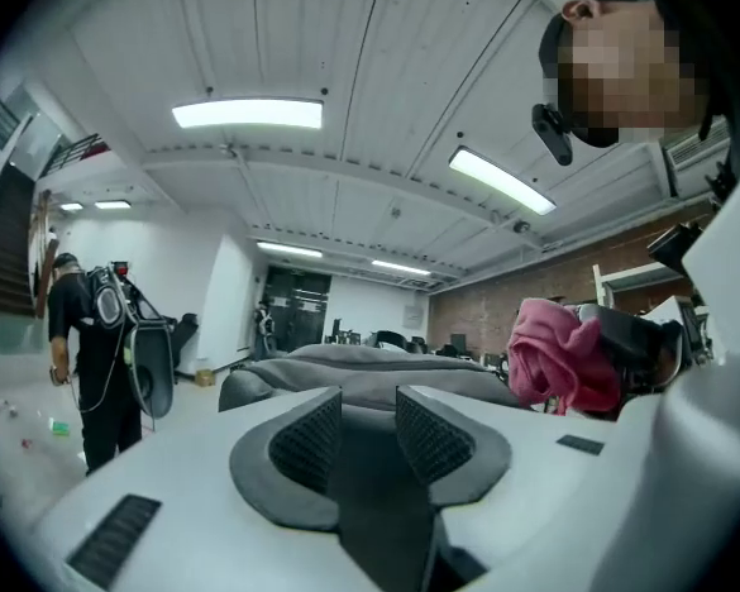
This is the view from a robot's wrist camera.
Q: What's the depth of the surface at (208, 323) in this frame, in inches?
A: Estimated at 98.7 inches.
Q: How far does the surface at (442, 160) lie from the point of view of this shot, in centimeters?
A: 165.0 centimeters.
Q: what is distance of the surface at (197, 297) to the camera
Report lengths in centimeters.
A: The surface at (197, 297) sits about 236.5 centimeters away.
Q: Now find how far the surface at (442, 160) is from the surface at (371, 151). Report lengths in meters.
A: Just about 0.732 meters.
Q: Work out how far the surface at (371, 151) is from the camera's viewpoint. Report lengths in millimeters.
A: I'd say 1668 millimeters.
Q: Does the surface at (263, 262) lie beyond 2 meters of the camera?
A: Yes
